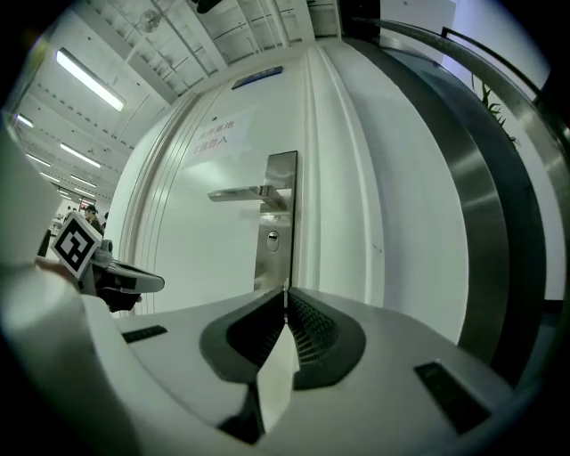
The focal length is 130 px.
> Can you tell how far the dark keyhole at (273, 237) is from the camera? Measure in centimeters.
around 25.1 centimeters
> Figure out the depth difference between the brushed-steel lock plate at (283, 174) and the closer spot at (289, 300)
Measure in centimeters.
around 18.7 centimeters
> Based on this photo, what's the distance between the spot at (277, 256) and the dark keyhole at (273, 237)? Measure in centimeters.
around 3.7 centimeters
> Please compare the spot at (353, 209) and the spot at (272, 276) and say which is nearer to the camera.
the spot at (353, 209)
